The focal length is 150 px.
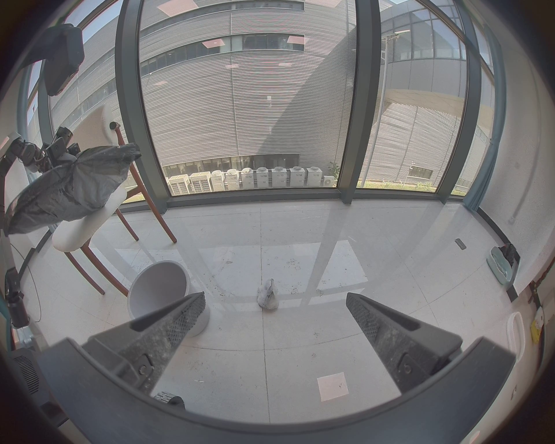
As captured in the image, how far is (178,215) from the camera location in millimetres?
1006

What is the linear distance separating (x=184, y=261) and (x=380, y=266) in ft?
3.370

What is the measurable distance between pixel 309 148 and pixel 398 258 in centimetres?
91.5

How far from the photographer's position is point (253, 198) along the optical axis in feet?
3.618

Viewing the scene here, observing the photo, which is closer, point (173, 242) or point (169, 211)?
point (173, 242)

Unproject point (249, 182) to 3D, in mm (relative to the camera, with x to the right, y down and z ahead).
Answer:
(-207, -310, 1116)

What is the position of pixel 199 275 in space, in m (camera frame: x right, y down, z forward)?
(-0.374, 0.253, 0.652)

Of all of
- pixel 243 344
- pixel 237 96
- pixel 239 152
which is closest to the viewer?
pixel 243 344

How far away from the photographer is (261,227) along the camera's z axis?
90.4 centimetres

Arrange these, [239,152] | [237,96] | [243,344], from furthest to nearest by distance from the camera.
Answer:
[239,152]
[237,96]
[243,344]

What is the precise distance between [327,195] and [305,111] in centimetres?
63.5

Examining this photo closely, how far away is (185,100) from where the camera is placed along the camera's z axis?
691 mm

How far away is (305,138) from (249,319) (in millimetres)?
1097

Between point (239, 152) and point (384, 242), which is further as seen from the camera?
point (239, 152)

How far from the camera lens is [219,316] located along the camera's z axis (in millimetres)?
511

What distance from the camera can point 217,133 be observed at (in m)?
0.867

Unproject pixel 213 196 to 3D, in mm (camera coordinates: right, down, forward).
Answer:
(-489, -202, 1089)

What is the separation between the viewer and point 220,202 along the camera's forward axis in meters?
1.100

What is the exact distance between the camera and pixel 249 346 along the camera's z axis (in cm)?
43.4

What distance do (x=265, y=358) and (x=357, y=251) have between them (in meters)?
0.657

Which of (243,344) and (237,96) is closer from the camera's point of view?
(243,344)

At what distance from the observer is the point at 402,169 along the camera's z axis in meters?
1.086

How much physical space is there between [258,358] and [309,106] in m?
1.317
